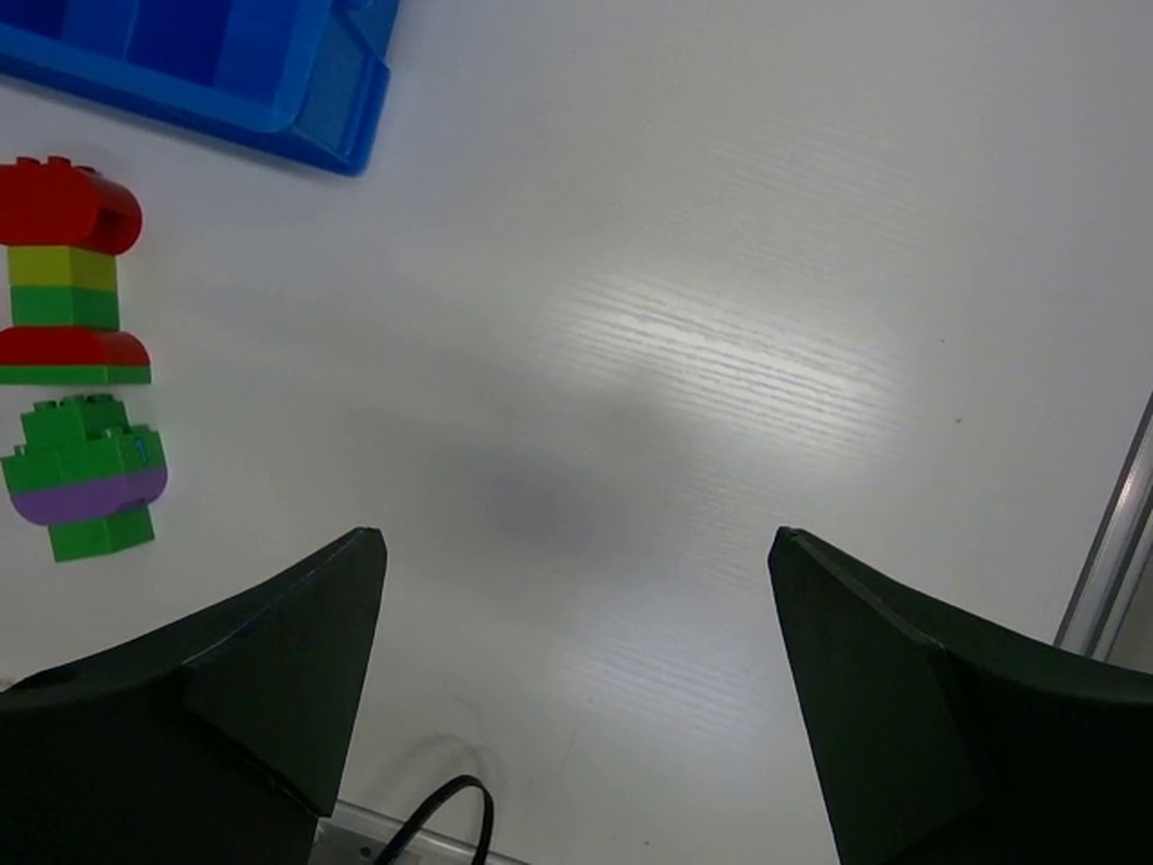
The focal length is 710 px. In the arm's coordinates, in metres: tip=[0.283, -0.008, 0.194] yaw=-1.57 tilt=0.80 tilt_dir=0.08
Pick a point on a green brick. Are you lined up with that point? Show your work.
Green brick: at (38, 307)
Going straight down, the gripper lands at: (614, 461)
Gap right in the image ≈ -0.276 m
Gap up in the image ≈ 0.077 m
Image right, in the arm's axes = (cos(yaw), sin(yaw)) = (cos(-1.57), sin(-1.57)) = (0.001, -1.000)
Image up, in the arm's axes = (-sin(yaw), cos(yaw)) = (1.000, 0.001)
Move = gap right · image right + gap up · image up = -0.276 · (0.001, -1.000) + 0.077 · (1.000, 0.001) = (0.077, 0.276) m
New position = tip + move = (0.283, -0.008) + (0.077, 0.276) = (0.360, 0.268) m
Distance to move = √(0.077² + 0.276²) = 0.287 m
Lined up (within 0.02 m)? 0.287 ≥ 0.02, so no
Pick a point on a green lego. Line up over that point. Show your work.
Green lego: at (127, 530)
Going straight down, the gripper lands at: (614, 461)
Gap right in the image ≈ -0.249 m
Gap up in the image ≈ -0.034 m
Image right, in the arm's axes = (cos(yaw), sin(yaw)) = (cos(-1.57), sin(-1.57)) = (0.001, -1.000)
Image up, in the arm's axes = (-sin(yaw), cos(yaw)) = (1.000, 0.001)
Move = gap right · image right + gap up · image up = -0.249 · (0.001, -1.000) + (-0.034) · (1.000, 0.001) = (-0.034, 0.249) m
New position = tip + move = (0.283, -0.008) + (-0.034, 0.249) = (0.249, 0.241) m
Distance to move = √((-0.034)² + 0.249²) = 0.251 m
Already lined up (within 0.02 m)? 0.251 ≥ 0.02, so no
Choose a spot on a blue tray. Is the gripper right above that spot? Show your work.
Blue tray: at (301, 103)
Going straight down, the gripper lands at: (614, 461)
Gap right in the image ≈ -0.116 m
Gap up in the image ≈ 0.146 m
Image right, in the arm's axes = (cos(yaw), sin(yaw)) = (cos(-1.57), sin(-1.57)) = (0.001, -1.000)
Image up, in the arm's axes = (-sin(yaw), cos(yaw)) = (1.000, 0.001)
Move = gap right · image right + gap up · image up = -0.116 · (0.001, -1.000) + 0.146 · (1.000, 0.001) = (0.146, 0.116) m
New position = tip + move = (0.283, -0.008) + (0.146, 0.116) = (0.429, 0.108) m
Distance to move = √(0.146² + 0.116²) = 0.186 m
Lined up (within 0.02 m)? 0.186 ≥ 0.02, so no
